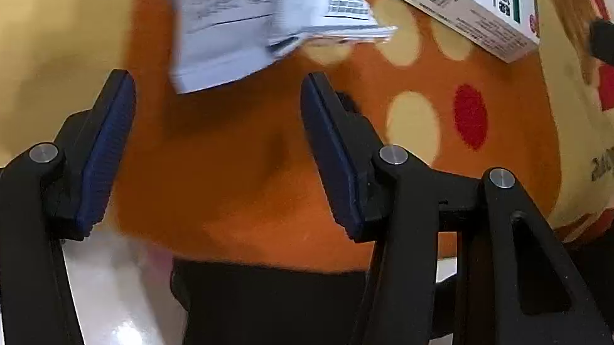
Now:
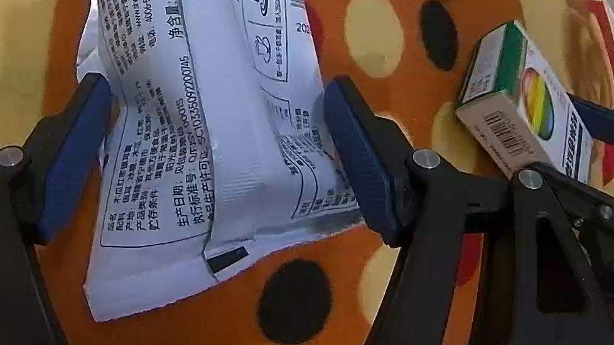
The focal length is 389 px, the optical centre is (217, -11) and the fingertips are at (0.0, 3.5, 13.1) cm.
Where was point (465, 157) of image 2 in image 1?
[460, 46]
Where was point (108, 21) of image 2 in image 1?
out of view
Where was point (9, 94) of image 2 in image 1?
out of view
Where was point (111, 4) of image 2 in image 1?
out of view
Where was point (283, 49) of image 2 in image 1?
out of view
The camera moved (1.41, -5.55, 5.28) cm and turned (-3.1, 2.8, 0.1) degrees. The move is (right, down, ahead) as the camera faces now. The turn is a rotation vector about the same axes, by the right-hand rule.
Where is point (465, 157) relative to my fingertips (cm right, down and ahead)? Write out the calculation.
Match in image 1: (460, 46)
Lens distortion: too large to triangulate
Depth ~ 13.3 cm
Right of the camera ~ 10.9 cm
Down from the camera ~ 7.4 cm
Offset = (right, down, depth) - fingertips = (10.9, 7.4, 13.3) - (0.0, 3.5, 13.1) = (10.9, 3.9, 0.2) cm
If I closed now, would that point be between the fingertips? no
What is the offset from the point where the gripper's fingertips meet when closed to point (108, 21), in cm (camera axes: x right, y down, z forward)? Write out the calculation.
Match in image 1: out of view, so can't triangulate
Depth ~ 11.8 cm
Right of the camera = (x - centre x) * depth / focal length = (108 - 217) * 11.8 / 389 = -3.3 cm
Down from the camera = (y - centre y) * depth / focal length = (21 - (-11)) * 11.8 / 389 = 1.0 cm
Offset = (right, down, depth) - fingertips = (-3.3, 1.0, 11.8) - (0.0, 3.5, 13.1) = (-3.3, -2.5, -1.3) cm
If I closed now, would that point be between the fingertips? no
